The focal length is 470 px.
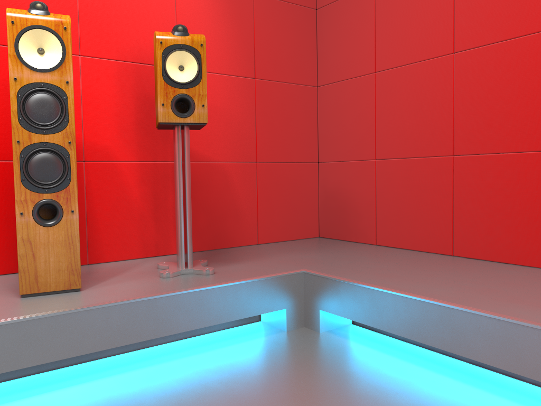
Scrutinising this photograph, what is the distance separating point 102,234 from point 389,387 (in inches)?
60.1

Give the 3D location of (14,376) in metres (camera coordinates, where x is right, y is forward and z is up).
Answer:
(-0.86, 1.58, -0.58)

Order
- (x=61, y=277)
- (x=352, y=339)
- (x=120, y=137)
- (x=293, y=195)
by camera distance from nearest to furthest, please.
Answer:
(x=61, y=277)
(x=352, y=339)
(x=120, y=137)
(x=293, y=195)

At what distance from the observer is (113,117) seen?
232cm

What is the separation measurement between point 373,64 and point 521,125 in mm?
944

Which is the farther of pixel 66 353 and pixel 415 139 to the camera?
pixel 415 139

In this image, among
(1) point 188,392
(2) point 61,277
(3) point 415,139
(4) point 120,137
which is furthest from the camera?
(3) point 415,139

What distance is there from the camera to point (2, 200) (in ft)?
6.74

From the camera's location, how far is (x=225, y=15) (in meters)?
2.67

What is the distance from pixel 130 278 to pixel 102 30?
47.9 inches

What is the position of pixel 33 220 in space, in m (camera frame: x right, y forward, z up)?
(-0.84, 1.66, -0.06)

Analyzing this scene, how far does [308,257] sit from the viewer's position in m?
2.38

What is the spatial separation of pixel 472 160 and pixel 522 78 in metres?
0.42

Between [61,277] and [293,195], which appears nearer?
[61,277]

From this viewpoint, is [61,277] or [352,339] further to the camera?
[352,339]

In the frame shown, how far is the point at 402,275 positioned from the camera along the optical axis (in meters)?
1.92

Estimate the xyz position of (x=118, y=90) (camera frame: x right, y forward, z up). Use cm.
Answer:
(-76, 233, 56)

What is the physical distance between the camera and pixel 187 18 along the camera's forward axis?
2.54 meters

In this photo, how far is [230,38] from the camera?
2.70m

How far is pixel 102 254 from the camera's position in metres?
2.32

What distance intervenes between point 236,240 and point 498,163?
57.2 inches

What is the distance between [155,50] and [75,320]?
115cm

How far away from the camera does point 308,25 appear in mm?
3034
